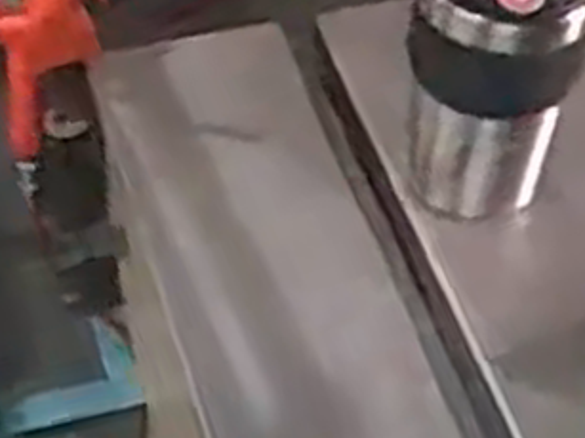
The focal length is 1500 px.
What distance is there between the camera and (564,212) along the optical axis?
0.803 meters

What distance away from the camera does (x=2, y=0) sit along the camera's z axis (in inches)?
32.13

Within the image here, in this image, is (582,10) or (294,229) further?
(294,229)

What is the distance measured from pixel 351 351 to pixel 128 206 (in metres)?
0.142

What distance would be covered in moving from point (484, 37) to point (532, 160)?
0.284 feet

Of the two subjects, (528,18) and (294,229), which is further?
(294,229)

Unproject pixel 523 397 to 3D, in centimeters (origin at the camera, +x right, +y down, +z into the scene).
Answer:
(11.0, 8.5, 73.0)

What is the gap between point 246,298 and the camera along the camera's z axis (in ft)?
2.438

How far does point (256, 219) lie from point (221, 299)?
1.81 inches

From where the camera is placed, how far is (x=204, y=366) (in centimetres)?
73.1

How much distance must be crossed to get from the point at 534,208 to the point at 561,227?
0.060 ft

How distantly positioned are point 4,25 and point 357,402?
11.81 inches

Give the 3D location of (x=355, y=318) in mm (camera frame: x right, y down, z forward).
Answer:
(30, 48, 723)

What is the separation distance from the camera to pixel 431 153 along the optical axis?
773mm

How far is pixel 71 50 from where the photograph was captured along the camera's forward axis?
0.860m

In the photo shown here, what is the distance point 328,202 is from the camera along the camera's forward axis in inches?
30.57

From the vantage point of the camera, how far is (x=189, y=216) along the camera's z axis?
76.9cm

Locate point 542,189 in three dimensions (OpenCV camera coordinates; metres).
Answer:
(0.130, -0.015, 0.799)

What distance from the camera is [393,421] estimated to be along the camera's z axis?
69.3 centimetres

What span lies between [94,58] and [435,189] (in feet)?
0.715
